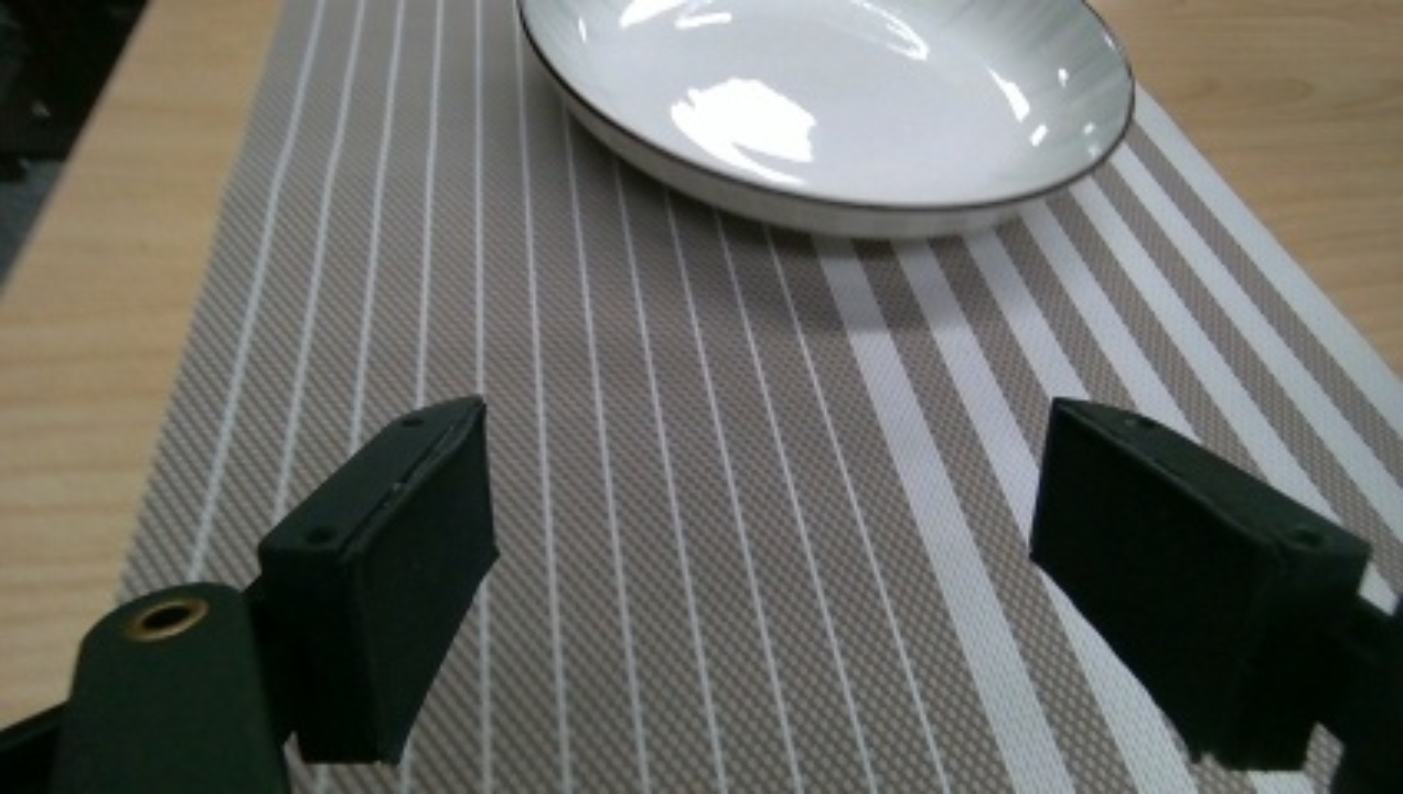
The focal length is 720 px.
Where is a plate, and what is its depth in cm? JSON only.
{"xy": [828, 100], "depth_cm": 23.7}
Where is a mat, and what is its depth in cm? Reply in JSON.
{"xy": [663, 547], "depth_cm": 14.3}
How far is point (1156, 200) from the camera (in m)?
0.227
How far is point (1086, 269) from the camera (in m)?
0.204
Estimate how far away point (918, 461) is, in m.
0.161
